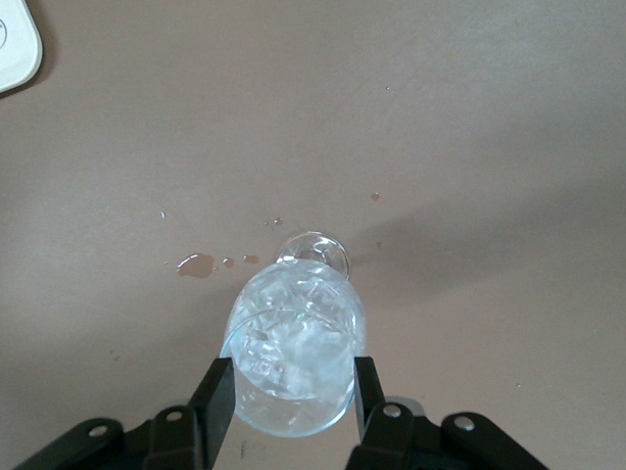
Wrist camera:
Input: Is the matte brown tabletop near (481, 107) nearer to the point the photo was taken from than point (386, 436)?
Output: no
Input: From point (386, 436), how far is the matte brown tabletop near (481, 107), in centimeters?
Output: Best guess: 31.1 centimeters.
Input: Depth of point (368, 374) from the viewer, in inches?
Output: It's about 5.5 inches away.
